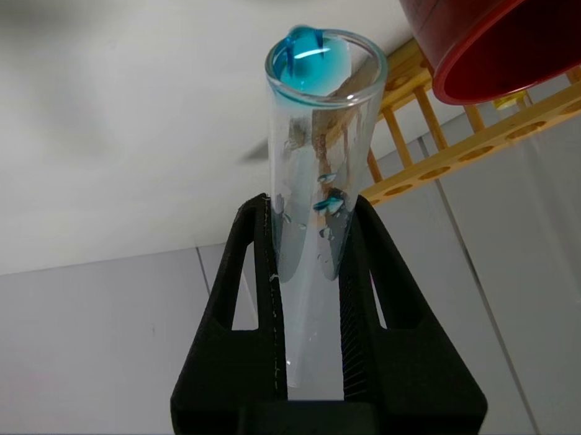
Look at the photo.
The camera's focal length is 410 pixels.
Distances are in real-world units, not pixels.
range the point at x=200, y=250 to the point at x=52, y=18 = 58.5 cm
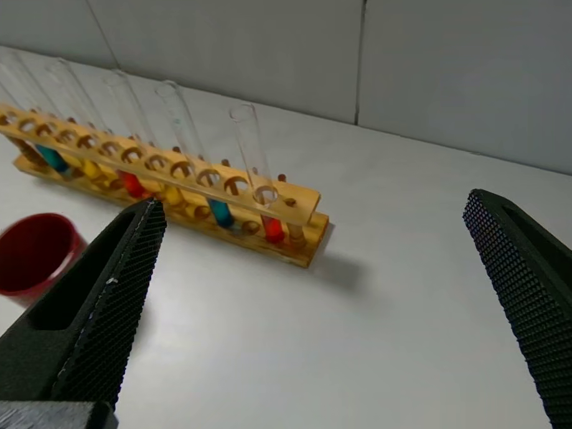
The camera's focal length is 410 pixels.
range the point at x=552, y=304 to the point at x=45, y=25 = 77.5 cm
